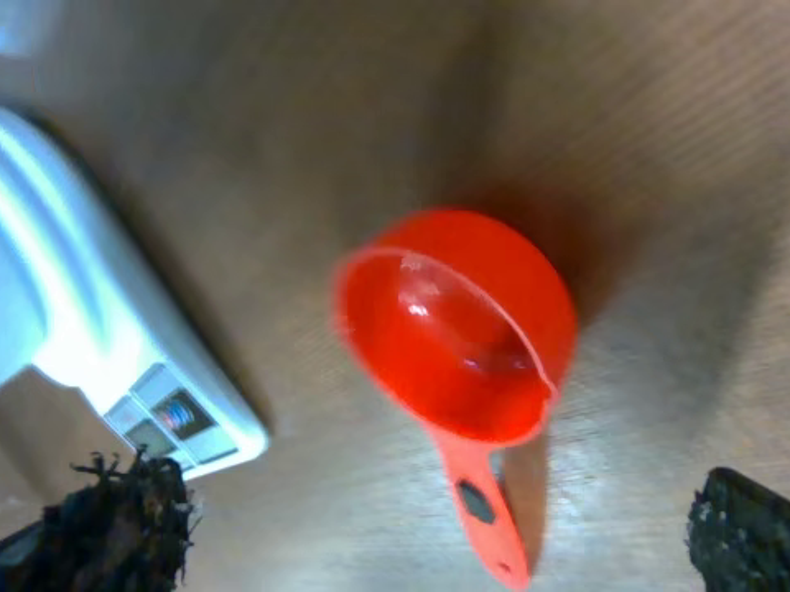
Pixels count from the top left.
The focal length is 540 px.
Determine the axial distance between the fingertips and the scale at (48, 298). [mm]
Looks like 146 mm.

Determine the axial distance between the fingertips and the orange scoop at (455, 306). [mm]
Looks like 57 mm.

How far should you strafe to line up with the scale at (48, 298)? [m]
From here, 0.18 m left.

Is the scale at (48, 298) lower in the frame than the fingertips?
No.

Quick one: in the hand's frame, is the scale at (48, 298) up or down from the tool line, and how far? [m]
It's 0.03 m down in the gripper's frame.

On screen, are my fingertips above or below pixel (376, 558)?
The fingertips appear above pixel (376, 558) in the 2D image.

